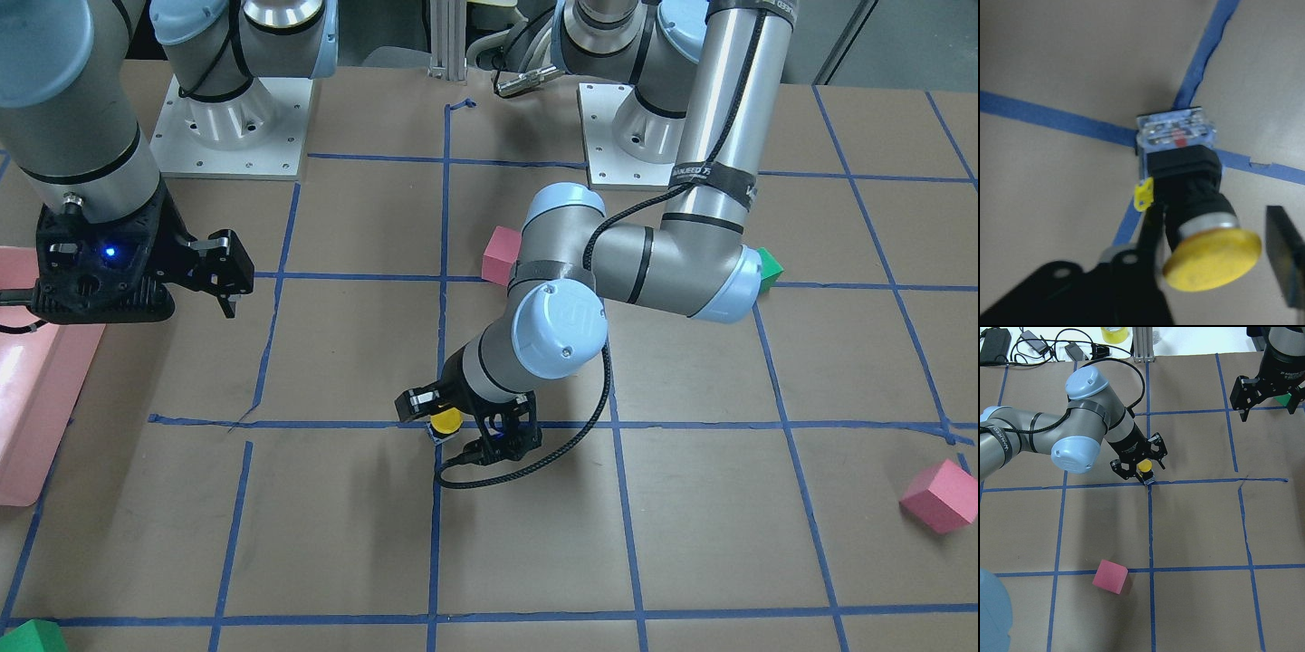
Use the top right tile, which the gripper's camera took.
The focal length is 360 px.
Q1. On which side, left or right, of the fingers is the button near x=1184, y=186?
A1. left

